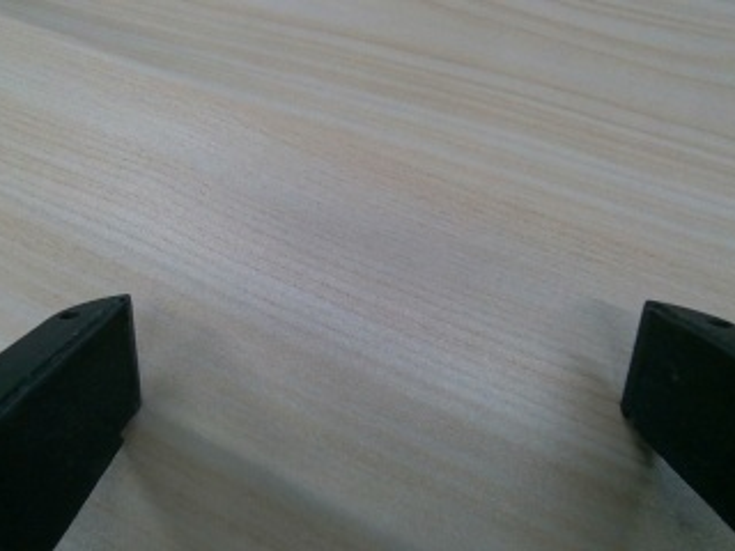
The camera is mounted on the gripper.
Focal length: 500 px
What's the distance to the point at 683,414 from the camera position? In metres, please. 0.075 m.
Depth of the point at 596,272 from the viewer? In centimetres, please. 11.3 cm.
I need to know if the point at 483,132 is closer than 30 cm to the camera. Yes.
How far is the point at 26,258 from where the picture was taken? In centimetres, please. 10.6 cm.
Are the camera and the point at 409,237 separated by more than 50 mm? Yes.
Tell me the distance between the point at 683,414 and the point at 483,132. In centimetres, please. 8.0 cm.
